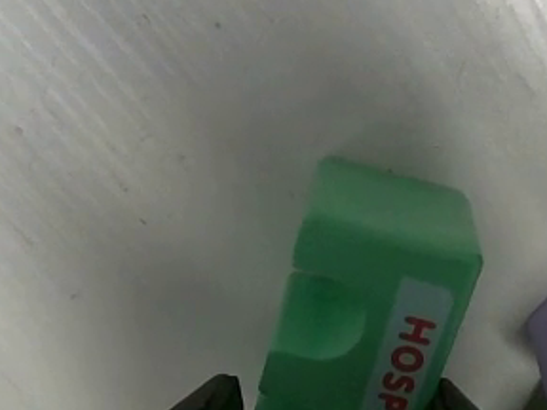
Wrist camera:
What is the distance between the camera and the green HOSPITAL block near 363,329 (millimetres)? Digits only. 119
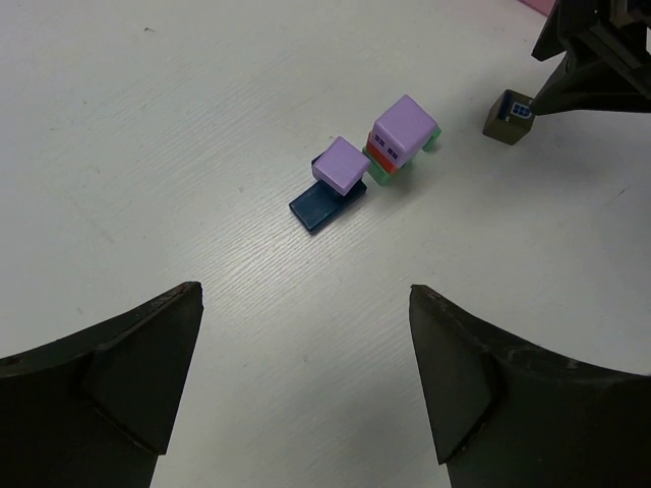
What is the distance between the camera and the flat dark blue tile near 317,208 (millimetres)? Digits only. 324
